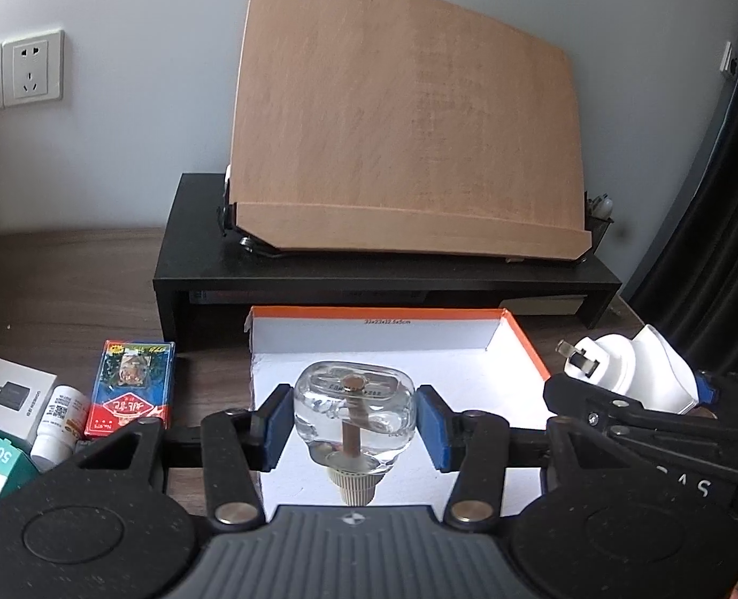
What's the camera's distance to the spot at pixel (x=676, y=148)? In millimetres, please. 601
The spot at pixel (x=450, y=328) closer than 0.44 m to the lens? Yep.
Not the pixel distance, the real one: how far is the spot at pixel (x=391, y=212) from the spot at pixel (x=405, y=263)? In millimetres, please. 44
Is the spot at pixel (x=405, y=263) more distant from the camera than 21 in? Nope.
